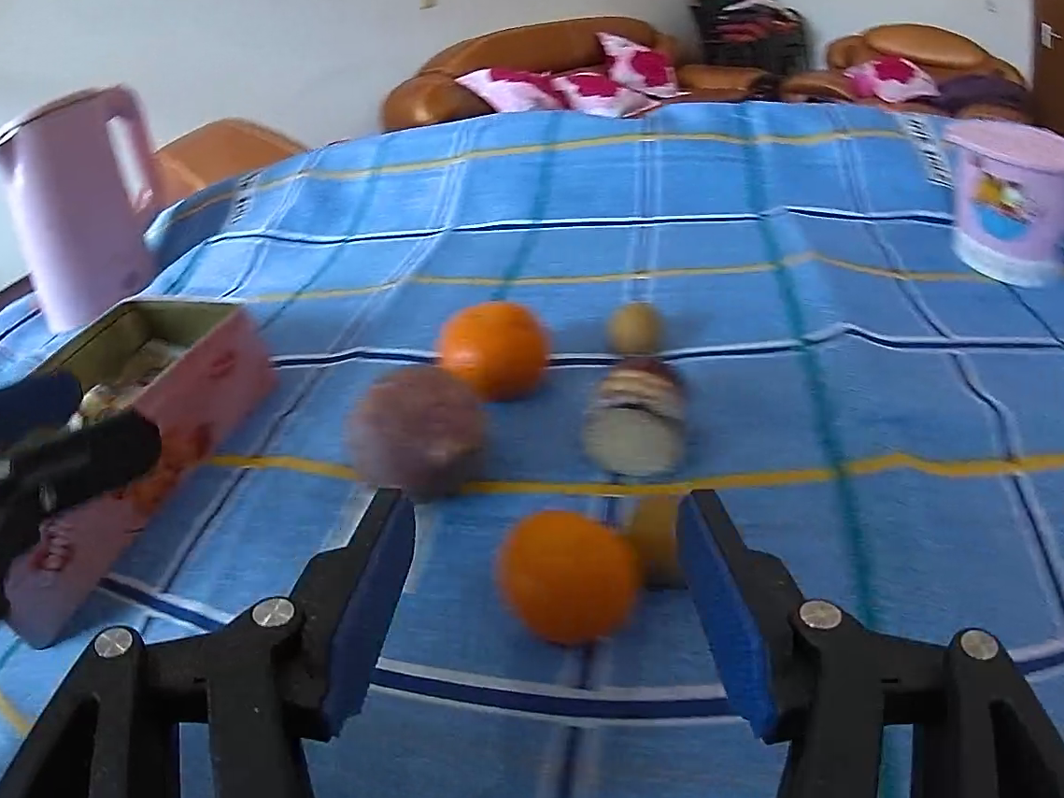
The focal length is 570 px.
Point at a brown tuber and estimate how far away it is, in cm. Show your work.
Position in the image: (418, 426)
Edge pixels: (347, 433), (485, 433)
Apparent span = 485 − 347 = 138 px
True span ≈ 4.6 cm
Distance = focal length × true span / apparent span = 570 × 4.6 / 138 = 19.0 cm
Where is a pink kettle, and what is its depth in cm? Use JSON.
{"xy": [80, 228], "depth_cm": 38.7}
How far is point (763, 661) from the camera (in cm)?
6.7
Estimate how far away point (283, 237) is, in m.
0.43
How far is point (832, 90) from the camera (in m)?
2.65
